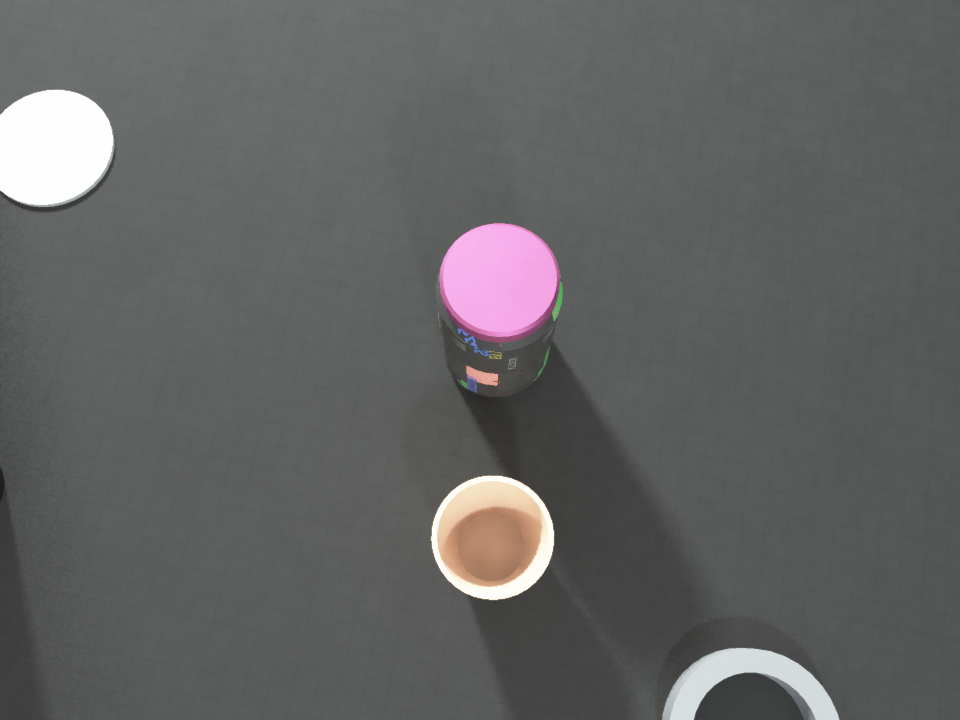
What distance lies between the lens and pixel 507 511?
1.995 feet

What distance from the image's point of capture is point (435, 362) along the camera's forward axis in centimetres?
65.3

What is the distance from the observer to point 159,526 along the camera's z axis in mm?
623

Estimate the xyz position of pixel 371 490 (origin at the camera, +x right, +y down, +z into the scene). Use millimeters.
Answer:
(-71, 86, 629)

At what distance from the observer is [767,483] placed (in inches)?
24.85

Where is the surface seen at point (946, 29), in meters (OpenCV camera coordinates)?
(0.352, -0.250, 0.725)

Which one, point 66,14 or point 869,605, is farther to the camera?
point 66,14

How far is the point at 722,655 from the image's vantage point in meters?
0.579

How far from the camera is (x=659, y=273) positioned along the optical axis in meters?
0.671

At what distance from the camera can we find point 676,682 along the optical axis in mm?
595

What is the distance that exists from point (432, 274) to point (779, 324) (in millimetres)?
242

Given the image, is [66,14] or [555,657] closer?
[555,657]

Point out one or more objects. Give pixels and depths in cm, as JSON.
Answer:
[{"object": "jar", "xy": [498, 308], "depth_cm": 52.1}, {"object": "coaster", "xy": [53, 148], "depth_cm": 69.2}]

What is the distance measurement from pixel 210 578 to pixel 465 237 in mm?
277

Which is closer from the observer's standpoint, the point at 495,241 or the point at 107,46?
the point at 495,241

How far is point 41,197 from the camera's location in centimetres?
68.1

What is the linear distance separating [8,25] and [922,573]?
2.482ft

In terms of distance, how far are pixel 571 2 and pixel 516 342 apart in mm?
332
